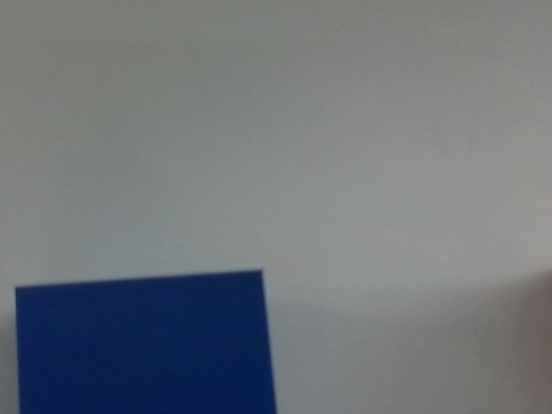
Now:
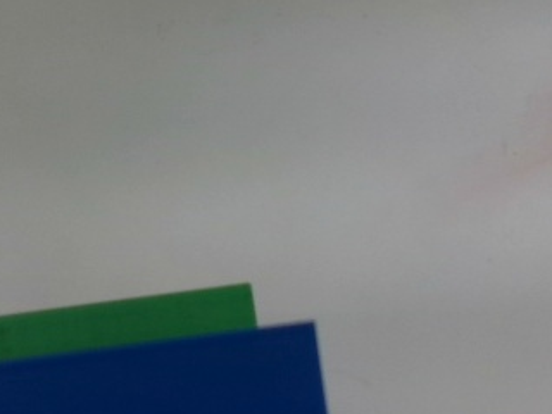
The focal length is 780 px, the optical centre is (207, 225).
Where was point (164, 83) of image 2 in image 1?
out of view
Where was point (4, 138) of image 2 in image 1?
out of view
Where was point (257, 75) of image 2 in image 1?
out of view
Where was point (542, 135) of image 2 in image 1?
out of view
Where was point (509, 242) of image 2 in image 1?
out of view
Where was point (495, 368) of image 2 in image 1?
out of view
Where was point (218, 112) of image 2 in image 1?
out of view
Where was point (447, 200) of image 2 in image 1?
out of view
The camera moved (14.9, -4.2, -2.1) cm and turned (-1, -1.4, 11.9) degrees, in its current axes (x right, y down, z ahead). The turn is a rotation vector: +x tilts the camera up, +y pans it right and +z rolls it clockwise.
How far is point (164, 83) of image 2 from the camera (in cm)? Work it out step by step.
Same point in image 1: out of view, so can't triangulate
Depth by eye ≈ 23.1 cm
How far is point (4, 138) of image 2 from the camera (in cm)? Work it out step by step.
Same point in image 1: out of view, so can't triangulate
Depth by eye ≈ 23.3 cm
